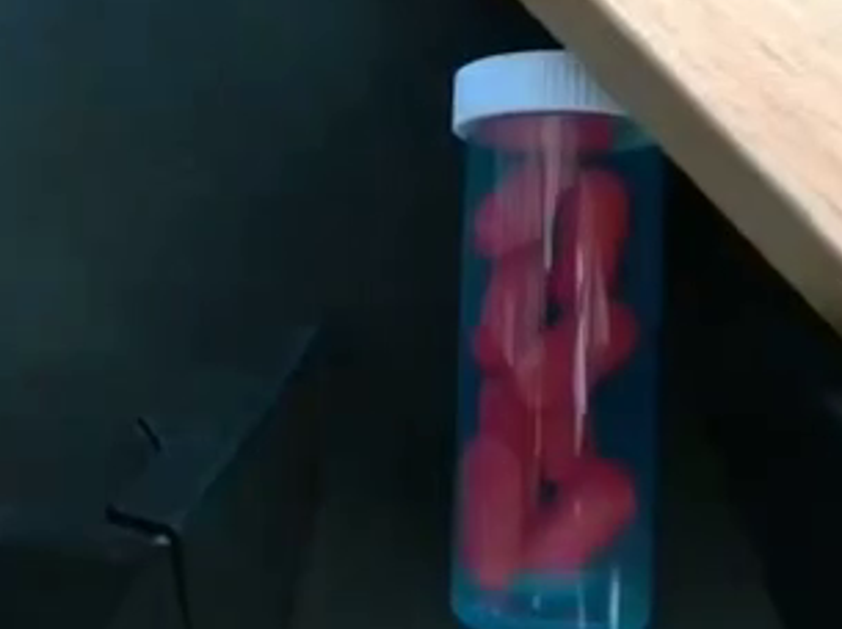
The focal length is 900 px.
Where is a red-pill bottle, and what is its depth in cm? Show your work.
Pixel: (547, 348)
Edges: (460, 348), (659, 349)
Span in the image = sqrt((659 - 460)^2 + (349 - 348)^2) = 199 px
Real span: about 2.2 cm
Distance from the camera = focal length * real span / span in the image = 900 * 2.2 / 199 = 9.9 cm
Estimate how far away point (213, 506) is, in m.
0.065
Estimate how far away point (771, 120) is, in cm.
7.8
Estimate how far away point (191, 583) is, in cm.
6.1
